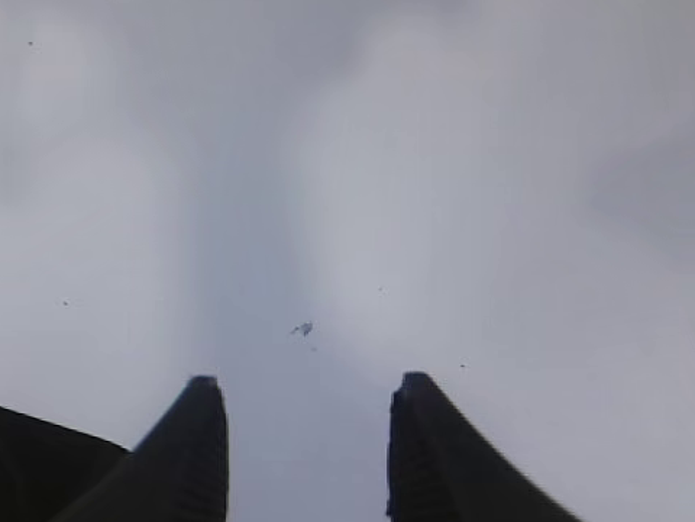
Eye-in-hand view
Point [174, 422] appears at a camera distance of 9.8 centimetres.
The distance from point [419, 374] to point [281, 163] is 10.0 centimetres.
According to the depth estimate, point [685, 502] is 31.3 centimetres from the camera.
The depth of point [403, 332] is 28.7 centimetres.
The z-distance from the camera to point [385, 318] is 28.5 centimetres.
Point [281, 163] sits 26.7 centimetres from the camera.
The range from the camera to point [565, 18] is 26.0 centimetres.
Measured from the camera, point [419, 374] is 28.6 centimetres away.
